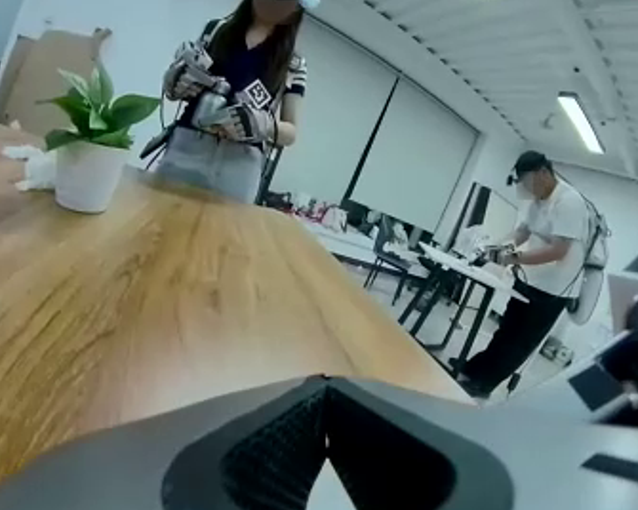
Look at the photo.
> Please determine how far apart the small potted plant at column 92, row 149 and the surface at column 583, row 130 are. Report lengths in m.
Close to 3.79 meters.
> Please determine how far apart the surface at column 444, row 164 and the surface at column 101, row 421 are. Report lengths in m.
Close to 4.54 meters.
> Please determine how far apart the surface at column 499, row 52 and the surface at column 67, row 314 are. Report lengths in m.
Close to 3.70 meters.
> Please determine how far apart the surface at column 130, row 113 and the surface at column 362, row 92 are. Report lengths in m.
Close to 3.48 meters.
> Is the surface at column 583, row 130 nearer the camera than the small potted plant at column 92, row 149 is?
No.
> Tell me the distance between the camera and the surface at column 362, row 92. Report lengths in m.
The depth is 3.18 meters.
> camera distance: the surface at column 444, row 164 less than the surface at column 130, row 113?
No.
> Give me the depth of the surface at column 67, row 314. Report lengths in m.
Looks like 0.17 meters.
